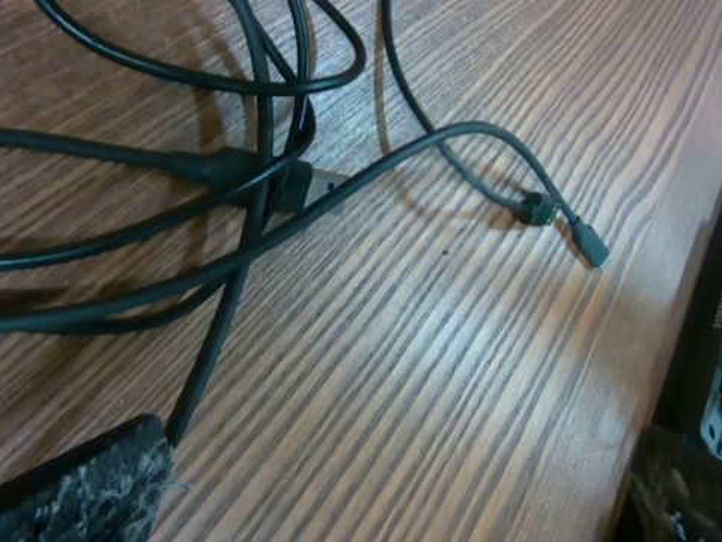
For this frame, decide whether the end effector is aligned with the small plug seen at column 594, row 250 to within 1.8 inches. no
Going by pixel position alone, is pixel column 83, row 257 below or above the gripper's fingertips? above
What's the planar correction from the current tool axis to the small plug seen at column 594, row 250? right by 4.0 inches; down by 1.3 inches
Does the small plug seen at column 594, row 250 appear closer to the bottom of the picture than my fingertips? no
